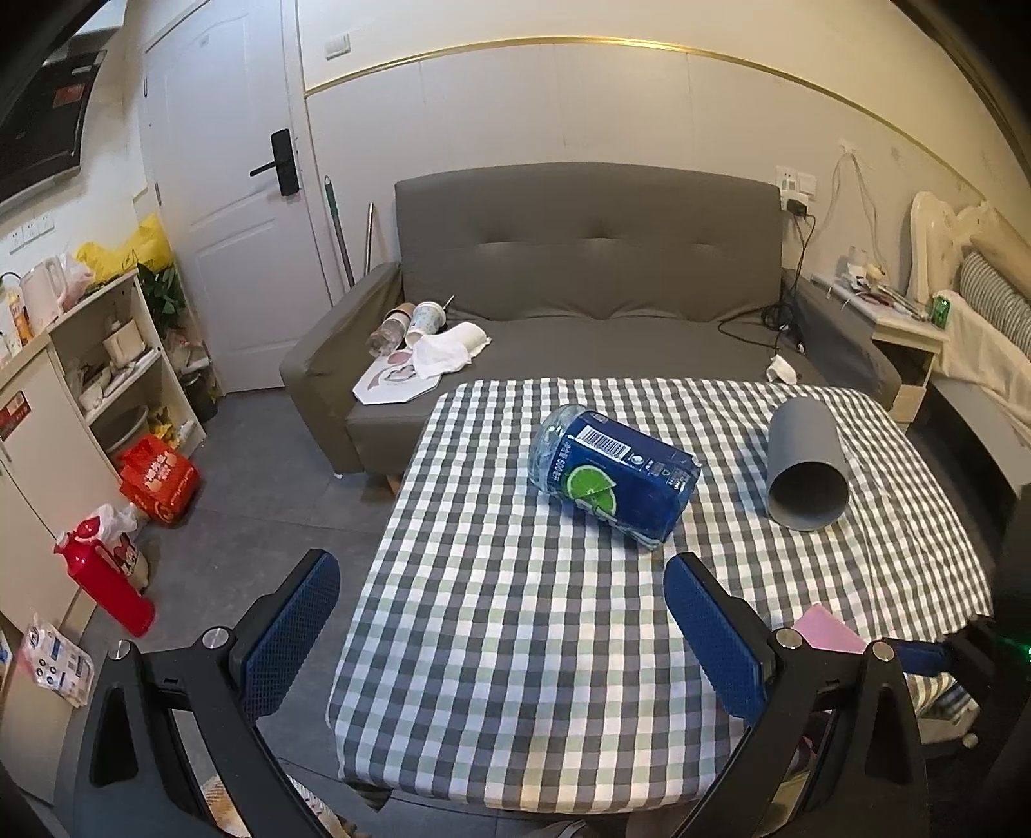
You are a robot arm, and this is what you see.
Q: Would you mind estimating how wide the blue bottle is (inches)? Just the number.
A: 2.5
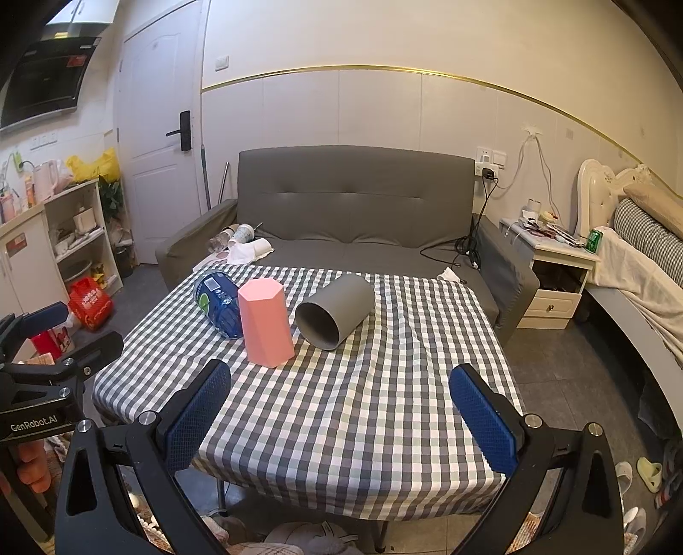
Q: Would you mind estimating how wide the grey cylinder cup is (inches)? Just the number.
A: 2.6
